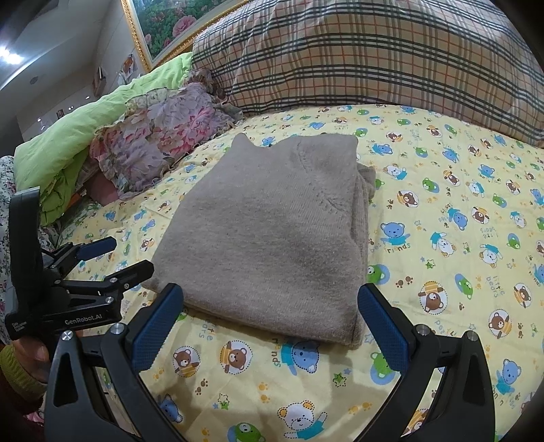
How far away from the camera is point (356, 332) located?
0.383ft

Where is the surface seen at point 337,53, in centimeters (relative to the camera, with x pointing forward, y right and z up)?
(32.4, 14.6, 37.1)

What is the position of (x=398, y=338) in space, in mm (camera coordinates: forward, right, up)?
(60, 49, -44)

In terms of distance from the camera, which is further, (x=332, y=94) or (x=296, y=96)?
(x=296, y=96)

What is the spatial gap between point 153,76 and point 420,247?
2.806 ft

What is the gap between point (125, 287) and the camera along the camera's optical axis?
14.0 cm

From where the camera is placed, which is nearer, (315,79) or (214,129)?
(315,79)

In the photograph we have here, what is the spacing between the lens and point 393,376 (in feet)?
0.347

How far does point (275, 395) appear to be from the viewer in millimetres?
118

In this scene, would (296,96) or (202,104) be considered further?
(202,104)

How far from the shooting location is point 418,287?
0.148 metres

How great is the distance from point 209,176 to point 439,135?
395 mm

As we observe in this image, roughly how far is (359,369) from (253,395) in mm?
83

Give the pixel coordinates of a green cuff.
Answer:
(17, 367)

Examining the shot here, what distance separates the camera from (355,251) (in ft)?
0.488

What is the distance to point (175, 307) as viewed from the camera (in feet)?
0.307

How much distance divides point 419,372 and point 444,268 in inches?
6.58

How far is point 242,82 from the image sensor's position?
489 millimetres
